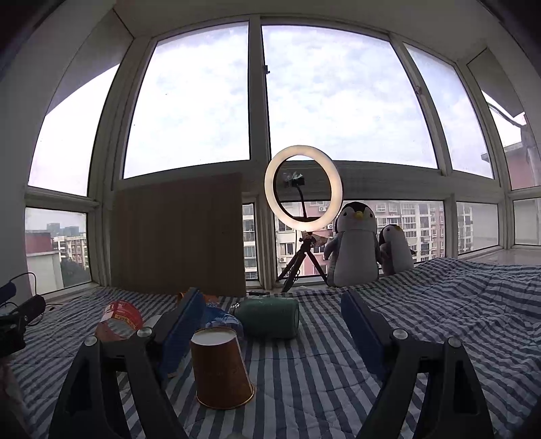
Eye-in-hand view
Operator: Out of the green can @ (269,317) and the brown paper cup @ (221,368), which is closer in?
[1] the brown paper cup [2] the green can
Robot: 1
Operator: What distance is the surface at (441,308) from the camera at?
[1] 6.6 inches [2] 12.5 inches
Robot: 2
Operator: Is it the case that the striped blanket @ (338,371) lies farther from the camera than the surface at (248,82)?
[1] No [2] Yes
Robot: 1
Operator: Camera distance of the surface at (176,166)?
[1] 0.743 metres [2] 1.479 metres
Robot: 1
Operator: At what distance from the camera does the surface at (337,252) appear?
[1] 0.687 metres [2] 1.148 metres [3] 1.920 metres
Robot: 1
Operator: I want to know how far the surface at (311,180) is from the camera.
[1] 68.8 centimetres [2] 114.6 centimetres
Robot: 1
